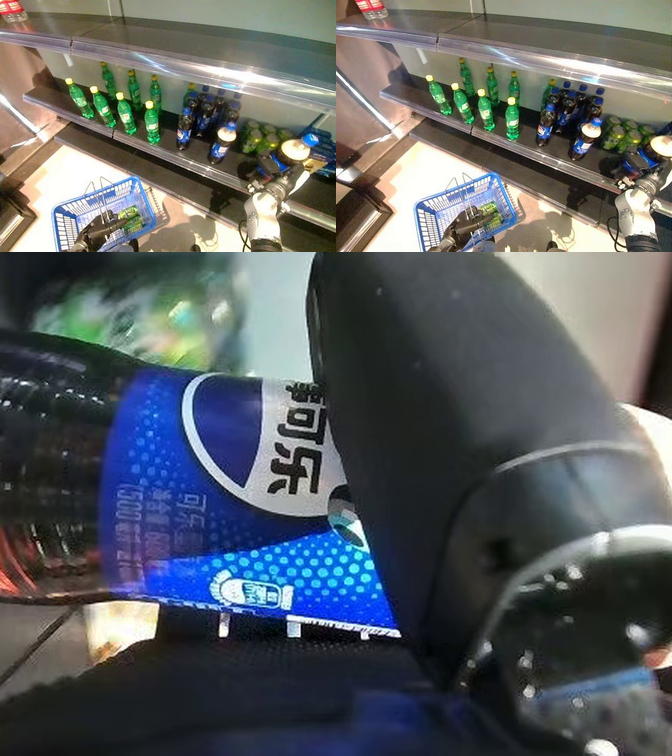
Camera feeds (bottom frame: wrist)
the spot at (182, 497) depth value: 8.3 centimeters.
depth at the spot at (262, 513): 8.3 centimeters.
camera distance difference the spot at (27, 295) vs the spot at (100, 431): 16.7 centimeters.
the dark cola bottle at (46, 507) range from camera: 8.2 centimeters.
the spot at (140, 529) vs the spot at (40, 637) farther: The spot at (40, 637).
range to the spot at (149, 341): 25.4 centimeters.
